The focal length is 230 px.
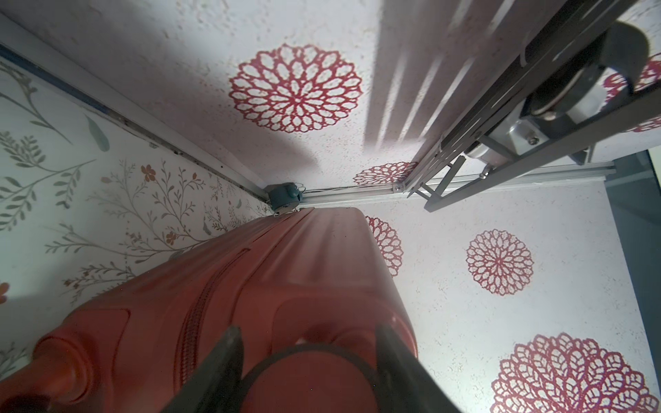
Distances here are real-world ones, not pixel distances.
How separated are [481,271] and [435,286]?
128 millimetres

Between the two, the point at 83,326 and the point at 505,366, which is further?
the point at 505,366

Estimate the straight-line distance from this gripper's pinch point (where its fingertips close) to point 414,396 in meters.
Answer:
0.041

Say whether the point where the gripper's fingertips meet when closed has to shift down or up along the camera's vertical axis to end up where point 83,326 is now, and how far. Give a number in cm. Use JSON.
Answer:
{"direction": "down", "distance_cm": 2.2}

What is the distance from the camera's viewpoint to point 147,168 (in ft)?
0.800

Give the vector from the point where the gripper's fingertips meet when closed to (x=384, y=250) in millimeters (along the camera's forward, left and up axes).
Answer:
(603, -211, -78)

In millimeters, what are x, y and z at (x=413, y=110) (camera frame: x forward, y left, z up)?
(324, -140, 124)

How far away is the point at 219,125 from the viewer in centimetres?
32.4

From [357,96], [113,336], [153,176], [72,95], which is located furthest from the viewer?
[357,96]

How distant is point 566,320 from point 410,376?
83.4cm

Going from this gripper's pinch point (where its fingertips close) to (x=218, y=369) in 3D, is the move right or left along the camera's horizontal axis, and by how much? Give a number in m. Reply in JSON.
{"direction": "left", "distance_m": 0.031}

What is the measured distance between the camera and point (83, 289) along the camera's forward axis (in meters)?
0.174

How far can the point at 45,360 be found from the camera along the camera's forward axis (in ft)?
0.429

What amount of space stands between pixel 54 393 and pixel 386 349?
184 millimetres

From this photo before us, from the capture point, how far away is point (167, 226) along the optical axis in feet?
0.833

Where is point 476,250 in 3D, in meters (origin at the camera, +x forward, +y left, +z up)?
(0.648, -0.458, -0.119)

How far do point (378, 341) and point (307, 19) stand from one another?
0.219 meters

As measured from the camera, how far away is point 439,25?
20.1 cm

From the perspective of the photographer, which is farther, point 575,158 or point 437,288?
point 437,288

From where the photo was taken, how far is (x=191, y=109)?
283 mm

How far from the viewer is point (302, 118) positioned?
326 mm

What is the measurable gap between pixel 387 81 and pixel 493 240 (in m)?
0.607

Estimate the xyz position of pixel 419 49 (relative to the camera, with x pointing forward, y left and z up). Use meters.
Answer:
(0.223, -0.102, 0.141)

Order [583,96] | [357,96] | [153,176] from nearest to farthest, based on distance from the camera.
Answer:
[583,96]
[153,176]
[357,96]

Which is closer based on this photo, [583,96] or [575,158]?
[583,96]

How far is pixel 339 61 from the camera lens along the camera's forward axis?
0.231 meters

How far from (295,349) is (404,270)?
0.665 meters
